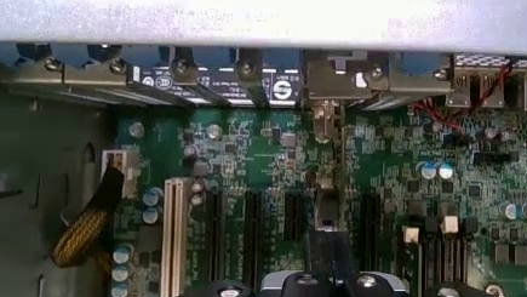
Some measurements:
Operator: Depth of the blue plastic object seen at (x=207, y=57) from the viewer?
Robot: 137 millimetres.
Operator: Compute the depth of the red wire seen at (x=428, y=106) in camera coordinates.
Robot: 245 millimetres.
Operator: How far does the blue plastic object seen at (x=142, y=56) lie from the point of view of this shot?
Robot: 138 millimetres.
